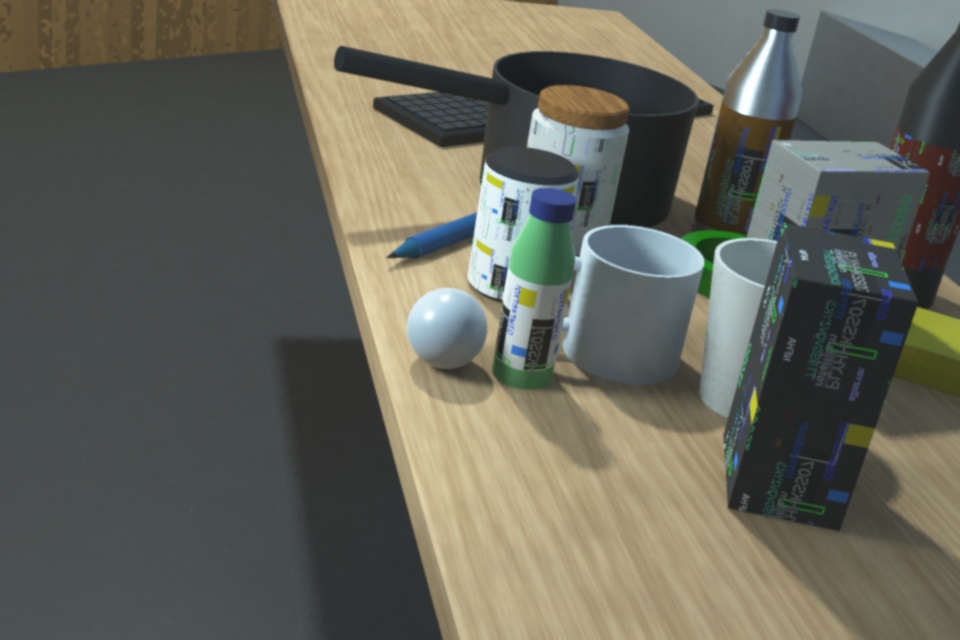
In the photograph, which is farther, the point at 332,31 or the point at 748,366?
the point at 332,31

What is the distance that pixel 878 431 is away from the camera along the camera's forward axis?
86.0 cm

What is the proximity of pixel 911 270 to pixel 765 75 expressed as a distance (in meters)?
0.21

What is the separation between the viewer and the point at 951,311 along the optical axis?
42.26 inches

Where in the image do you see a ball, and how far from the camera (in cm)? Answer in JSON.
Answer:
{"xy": [447, 328], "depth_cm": 81.6}

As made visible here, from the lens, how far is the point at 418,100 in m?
1.35

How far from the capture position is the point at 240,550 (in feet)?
5.29

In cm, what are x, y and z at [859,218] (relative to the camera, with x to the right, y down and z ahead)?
(28.6, -7.7, 90.4)

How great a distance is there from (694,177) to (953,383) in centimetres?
44.9

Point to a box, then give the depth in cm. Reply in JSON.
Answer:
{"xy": [815, 375], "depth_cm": 69.7}

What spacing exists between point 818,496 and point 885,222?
0.914 ft

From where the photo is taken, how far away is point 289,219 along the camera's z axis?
2.61 m

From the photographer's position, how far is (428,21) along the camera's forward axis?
175.5cm

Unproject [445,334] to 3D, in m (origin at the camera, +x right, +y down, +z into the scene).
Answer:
(-0.023, 0.010, 0.816)

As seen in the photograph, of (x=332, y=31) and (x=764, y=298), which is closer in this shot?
(x=764, y=298)

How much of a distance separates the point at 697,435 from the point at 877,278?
18.3 centimetres

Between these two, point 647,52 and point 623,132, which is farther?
point 647,52

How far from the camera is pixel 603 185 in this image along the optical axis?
39.85 inches

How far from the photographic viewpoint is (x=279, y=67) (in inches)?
142.17
